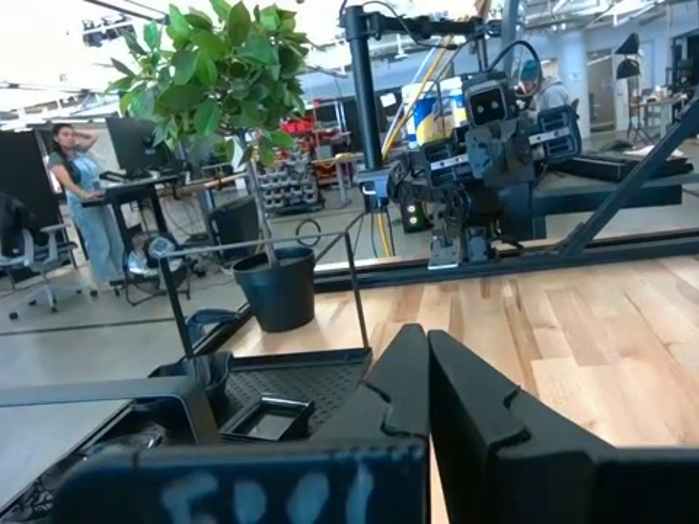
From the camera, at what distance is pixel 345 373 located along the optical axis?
43.5 cm

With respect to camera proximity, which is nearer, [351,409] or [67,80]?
[351,409]

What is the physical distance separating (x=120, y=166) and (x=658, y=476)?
161.92 inches

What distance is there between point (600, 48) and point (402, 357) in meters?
3.517

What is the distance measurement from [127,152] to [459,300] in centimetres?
374.5

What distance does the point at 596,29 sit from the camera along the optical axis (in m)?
2.863

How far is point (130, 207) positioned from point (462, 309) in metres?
3.701

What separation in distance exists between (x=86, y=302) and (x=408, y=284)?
3.581 metres

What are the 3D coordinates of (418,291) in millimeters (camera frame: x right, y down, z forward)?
(85, 36, 568)

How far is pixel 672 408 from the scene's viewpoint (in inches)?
11.83

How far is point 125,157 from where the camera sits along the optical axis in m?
3.693

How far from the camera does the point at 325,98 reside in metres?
3.598

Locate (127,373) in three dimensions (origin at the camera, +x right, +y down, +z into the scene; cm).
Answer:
(-107.3, 54.2, 237.2)

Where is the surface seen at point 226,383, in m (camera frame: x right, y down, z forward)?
(-0.119, 0.119, 0.469)

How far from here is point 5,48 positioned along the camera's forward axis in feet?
12.987

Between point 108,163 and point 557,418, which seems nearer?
point 557,418

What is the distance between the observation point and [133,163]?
3.723m

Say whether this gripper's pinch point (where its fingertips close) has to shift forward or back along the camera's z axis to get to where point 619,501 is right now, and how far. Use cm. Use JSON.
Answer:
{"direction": "back", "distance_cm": 7.3}

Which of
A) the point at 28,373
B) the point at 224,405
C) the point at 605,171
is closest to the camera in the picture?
the point at 224,405

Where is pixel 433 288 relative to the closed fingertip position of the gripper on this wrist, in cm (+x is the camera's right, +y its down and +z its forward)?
(8.3, 1.3, 46.0)

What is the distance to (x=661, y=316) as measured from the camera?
1.317 feet

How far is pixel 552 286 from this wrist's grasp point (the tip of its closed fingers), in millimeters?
446

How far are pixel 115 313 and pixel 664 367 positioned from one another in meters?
3.369

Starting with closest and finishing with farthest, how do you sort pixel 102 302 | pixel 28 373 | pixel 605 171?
1. pixel 605 171
2. pixel 28 373
3. pixel 102 302

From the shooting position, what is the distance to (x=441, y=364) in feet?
0.279

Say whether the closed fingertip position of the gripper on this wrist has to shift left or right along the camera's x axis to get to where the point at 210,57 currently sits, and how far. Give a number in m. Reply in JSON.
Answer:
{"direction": "left", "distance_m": 0.168}

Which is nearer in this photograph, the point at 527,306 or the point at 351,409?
the point at 351,409
